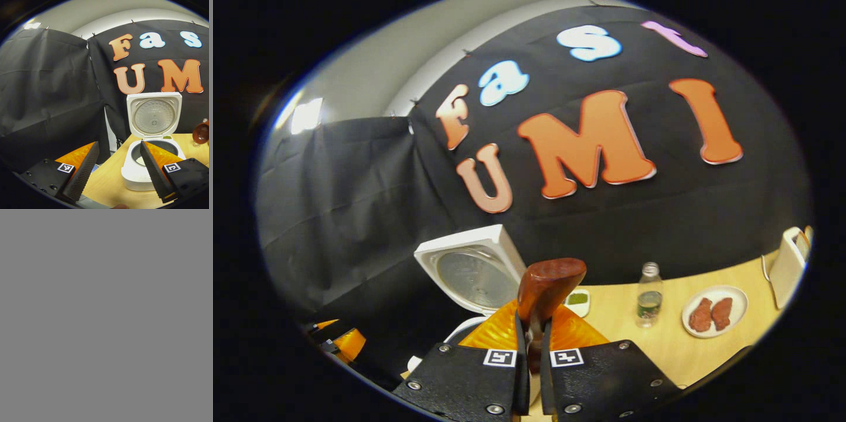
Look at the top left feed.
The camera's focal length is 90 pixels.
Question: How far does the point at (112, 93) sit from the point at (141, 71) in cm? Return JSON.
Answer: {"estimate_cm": 44.8}

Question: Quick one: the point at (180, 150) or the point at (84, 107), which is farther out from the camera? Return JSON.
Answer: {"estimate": "point at (84, 107)"}

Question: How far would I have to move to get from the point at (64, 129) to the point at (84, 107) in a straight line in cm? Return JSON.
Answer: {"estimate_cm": 30.8}

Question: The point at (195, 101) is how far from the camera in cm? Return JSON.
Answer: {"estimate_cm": 44.1}

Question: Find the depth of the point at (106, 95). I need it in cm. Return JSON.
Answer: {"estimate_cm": 106.3}

